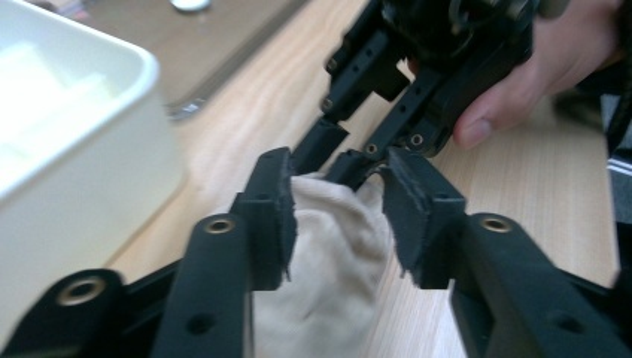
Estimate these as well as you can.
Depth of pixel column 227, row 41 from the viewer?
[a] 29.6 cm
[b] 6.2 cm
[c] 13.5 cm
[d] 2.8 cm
[a] 29.6 cm
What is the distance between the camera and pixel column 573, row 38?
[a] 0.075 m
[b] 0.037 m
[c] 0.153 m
[c] 0.153 m
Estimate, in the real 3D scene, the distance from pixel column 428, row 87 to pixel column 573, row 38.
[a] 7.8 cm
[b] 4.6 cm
[a] 7.8 cm
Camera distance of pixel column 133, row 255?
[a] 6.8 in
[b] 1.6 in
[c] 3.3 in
[a] 6.8 in
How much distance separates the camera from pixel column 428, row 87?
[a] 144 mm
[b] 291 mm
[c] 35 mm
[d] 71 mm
[a] 144 mm
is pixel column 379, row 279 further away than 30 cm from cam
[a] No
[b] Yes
[a] No
